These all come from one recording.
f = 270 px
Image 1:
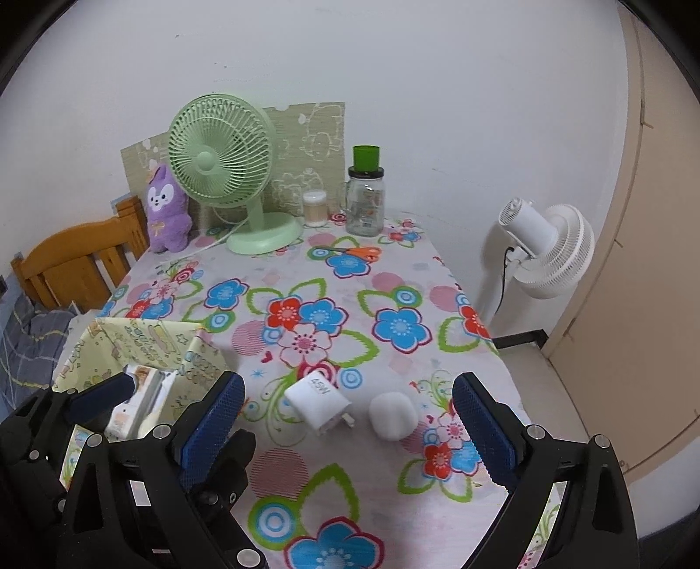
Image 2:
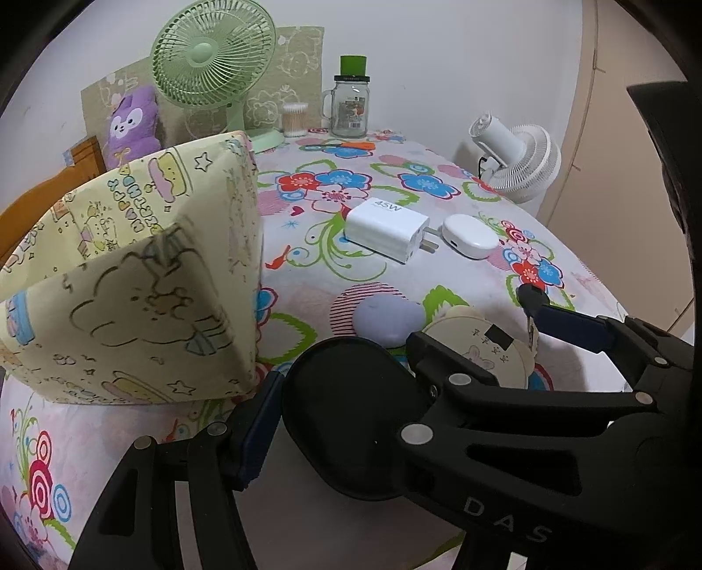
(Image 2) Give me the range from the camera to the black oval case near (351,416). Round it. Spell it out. Ten centimetres
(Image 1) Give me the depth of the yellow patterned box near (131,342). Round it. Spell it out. Twenty-five centimetres
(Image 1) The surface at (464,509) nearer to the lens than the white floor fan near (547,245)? Yep
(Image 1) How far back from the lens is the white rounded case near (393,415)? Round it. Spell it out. Twenty-five centimetres
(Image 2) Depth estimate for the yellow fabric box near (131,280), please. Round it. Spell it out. Six centimetres
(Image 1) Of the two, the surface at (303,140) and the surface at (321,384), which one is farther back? The surface at (303,140)
